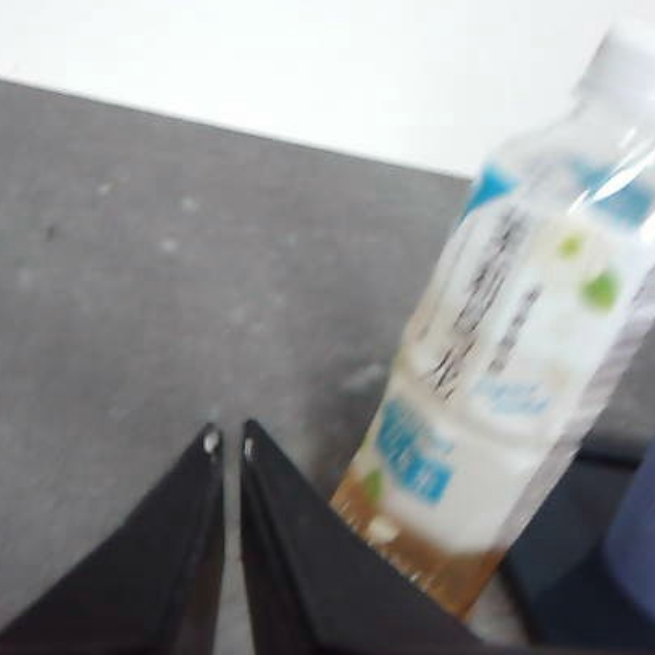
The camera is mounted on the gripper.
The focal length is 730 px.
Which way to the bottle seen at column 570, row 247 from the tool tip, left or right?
right
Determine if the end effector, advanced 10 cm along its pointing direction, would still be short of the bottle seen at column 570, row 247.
No.
